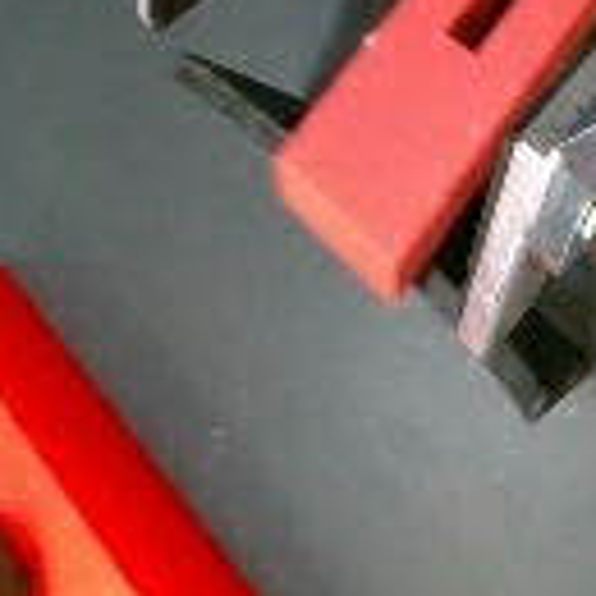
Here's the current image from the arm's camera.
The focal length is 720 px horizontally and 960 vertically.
**please estimate depth for the point at (511,387)
Give it in millimeters. A rough figure will do. Just the number.**
165

**Measured from the camera, is the point at (534,48) farther than the point at (557,149)?**
Yes.

**Pick the farther one: the point at (75,442) or the point at (57,318).**
point at (57,318)

**how far apart the point at (511,387) and the point at (176,89)
Give it in millimeters. A rough figure will do. Just the number.**
186

**i need the depth for the point at (176,89)
Give it in millimeters. A rough figure will do. Just the number.**
299

**Find the distance between the point at (557,149) and the point at (57,318). Give it in millimeters. A rough figure will do. Just the number.**
278

**What is the direct line distance between the point at (144,483) and the point at (534,48), in millimeters? A rough figure will do. Just the number.**
195

